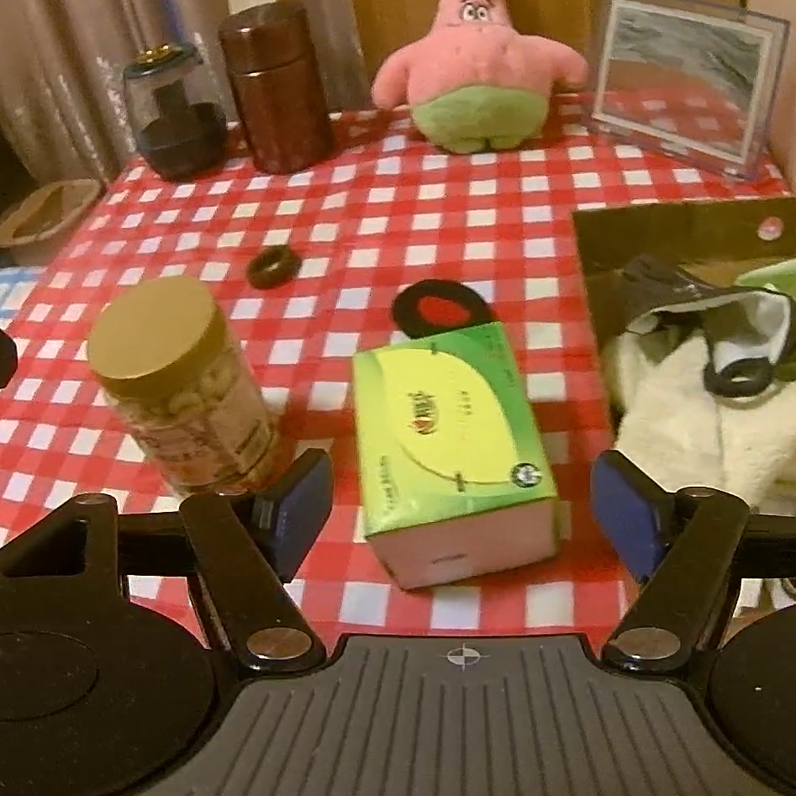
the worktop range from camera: 63.6 centimeters
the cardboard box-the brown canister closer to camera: The cardboard box
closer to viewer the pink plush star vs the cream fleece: The cream fleece
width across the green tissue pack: 9.6 centimeters
